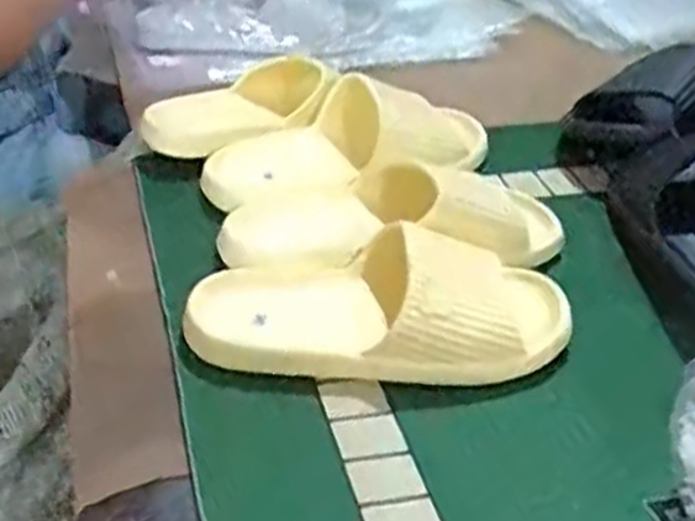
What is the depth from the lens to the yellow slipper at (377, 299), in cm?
55.6
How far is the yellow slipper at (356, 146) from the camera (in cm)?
71.5
